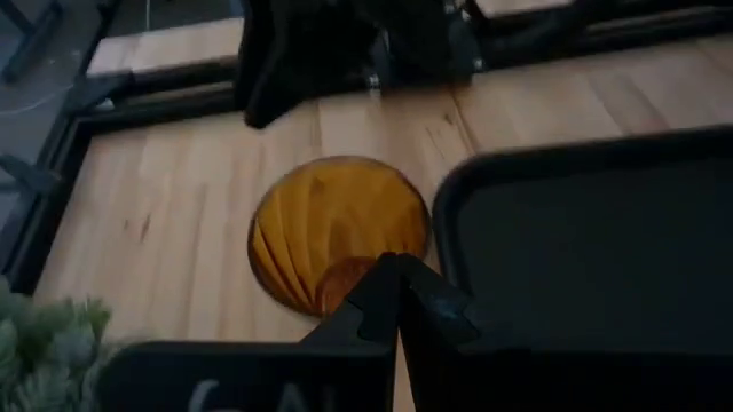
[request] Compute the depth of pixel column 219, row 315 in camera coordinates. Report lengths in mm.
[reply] Around 257 mm.
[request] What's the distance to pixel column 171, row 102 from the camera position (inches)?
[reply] The depth is 14.5 in.
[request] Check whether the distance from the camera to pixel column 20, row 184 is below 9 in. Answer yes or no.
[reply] no
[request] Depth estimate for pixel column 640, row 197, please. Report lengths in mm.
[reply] The depth is 294 mm.
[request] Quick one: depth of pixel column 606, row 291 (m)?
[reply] 0.253 m.
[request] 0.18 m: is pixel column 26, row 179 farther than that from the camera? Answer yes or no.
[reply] yes
